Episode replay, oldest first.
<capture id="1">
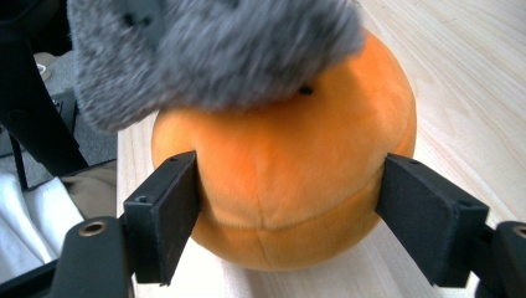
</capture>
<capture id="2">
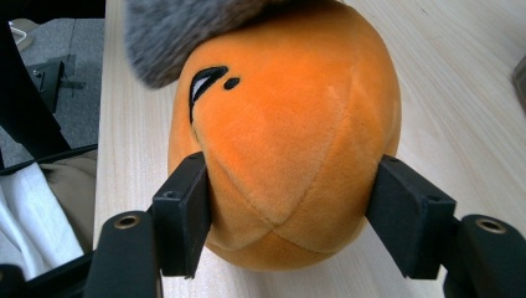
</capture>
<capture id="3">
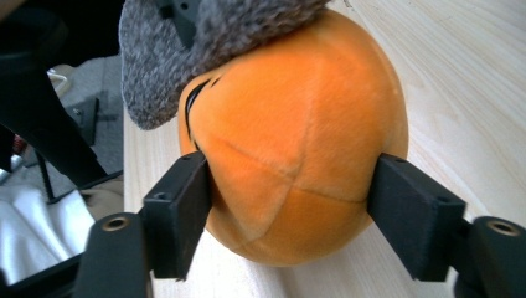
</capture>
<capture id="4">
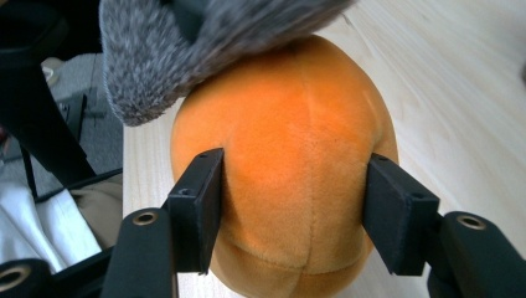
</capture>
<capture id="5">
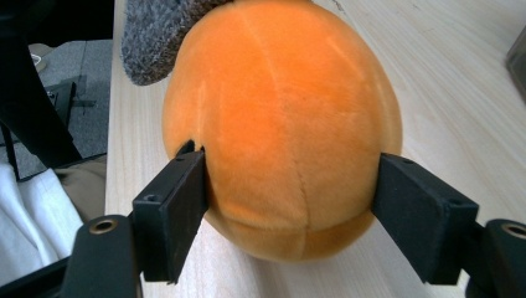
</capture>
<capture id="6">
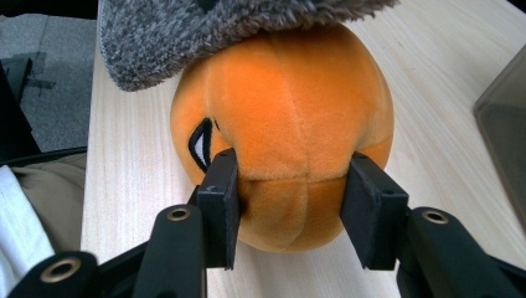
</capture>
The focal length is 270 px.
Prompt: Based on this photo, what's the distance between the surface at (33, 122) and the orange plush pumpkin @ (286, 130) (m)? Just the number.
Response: 1.267

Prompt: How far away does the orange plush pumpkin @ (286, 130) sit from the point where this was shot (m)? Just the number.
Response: 0.082

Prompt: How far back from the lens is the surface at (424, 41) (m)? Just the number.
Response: 0.343

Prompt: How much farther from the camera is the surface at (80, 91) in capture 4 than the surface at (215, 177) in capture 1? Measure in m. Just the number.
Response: 1.261

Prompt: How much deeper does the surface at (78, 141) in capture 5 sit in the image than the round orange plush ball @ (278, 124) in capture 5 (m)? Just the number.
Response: 1.022

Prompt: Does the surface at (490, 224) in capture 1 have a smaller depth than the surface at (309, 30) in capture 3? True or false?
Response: false

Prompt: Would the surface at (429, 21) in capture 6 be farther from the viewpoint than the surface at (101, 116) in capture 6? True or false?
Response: true

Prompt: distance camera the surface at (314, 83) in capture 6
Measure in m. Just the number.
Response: 0.083

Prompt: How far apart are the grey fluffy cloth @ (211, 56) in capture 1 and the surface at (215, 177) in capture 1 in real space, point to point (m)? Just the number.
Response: 0.037

